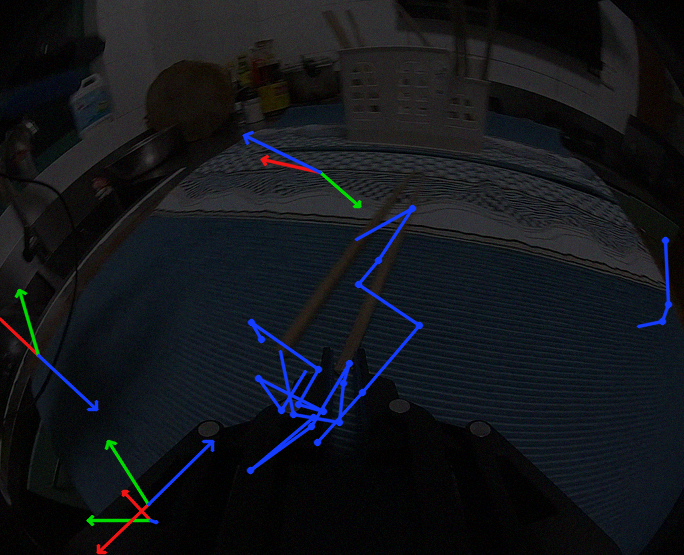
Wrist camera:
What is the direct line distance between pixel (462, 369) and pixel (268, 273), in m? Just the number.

0.139

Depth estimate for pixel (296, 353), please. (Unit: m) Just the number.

0.139

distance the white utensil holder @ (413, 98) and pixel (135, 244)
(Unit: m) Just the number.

0.384

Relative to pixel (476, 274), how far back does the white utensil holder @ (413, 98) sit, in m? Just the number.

0.092

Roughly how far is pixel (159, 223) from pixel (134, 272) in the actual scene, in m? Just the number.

0.088

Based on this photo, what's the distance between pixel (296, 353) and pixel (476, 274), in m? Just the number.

0.126

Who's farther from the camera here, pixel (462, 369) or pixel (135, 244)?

pixel (135, 244)

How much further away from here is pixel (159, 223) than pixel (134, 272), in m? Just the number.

0.057

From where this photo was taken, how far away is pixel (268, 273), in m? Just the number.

0.182

